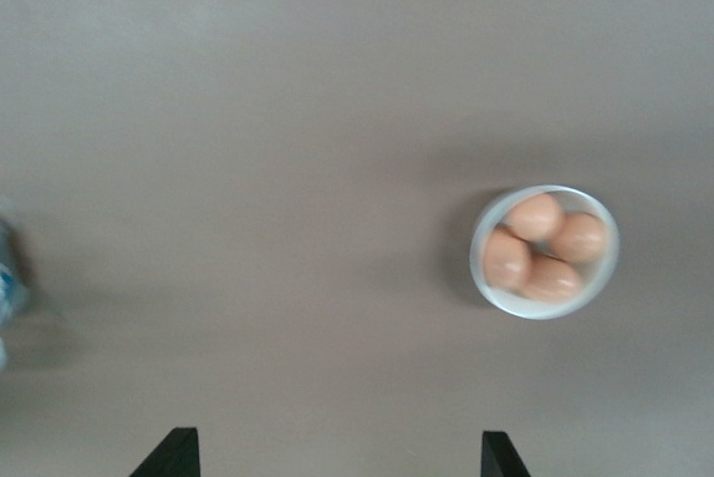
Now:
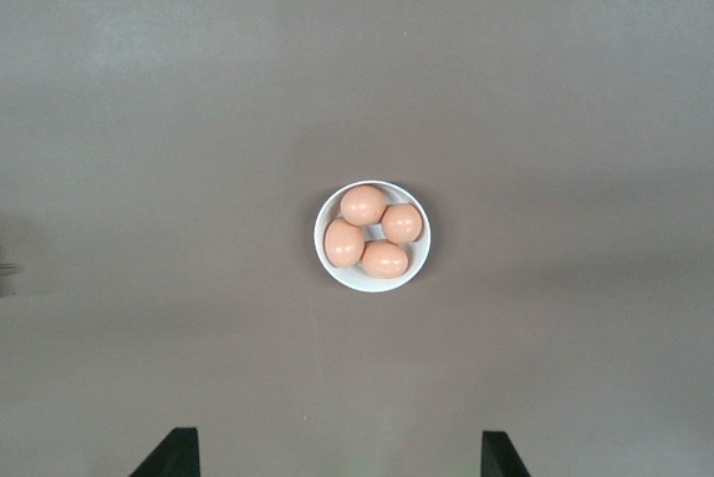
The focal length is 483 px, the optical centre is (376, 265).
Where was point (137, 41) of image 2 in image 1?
out of view
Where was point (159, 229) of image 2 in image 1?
[259, 237]
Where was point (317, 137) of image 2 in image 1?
[474, 128]
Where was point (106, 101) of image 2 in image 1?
[203, 72]
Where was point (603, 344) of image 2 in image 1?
out of view
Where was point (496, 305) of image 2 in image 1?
[647, 327]
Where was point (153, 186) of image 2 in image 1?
[256, 183]
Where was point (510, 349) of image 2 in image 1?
[652, 374]
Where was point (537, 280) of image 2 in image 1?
[697, 300]
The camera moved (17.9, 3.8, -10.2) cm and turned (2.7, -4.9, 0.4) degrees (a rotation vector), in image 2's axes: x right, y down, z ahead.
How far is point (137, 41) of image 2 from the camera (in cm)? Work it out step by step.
In image 1: out of view, so can't triangulate
Estimated depth ≈ 48.0 cm
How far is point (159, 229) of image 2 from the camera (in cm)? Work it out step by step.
In image 1: (259, 237)
Lens distortion: small
With the camera's turn undone = (259, 237) rotated by (-2.7, 4.9, -0.4) degrees = (302, 261)
Disparity in x = 302 − 159 = 143 px
Pixels from centre = 302 − 376 = -74 px
Depth = (focal length × move right − pixels from centre × move ahead) / disparity = (483 × 17.9 − (-74) × (-10.2)) / 143 = (8645.7 − 754.8) / 143 = 7890.9 / 143 = 55.2 cm
